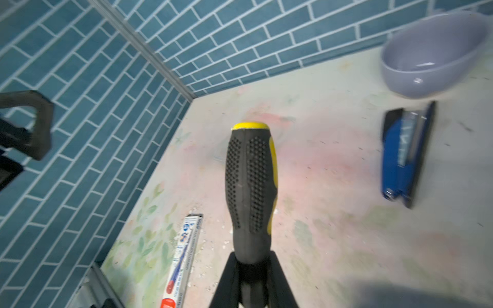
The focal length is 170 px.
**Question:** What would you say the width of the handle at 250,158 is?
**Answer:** 2.2 cm wide.

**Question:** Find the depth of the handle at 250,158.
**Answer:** Maybe 7.1 cm.

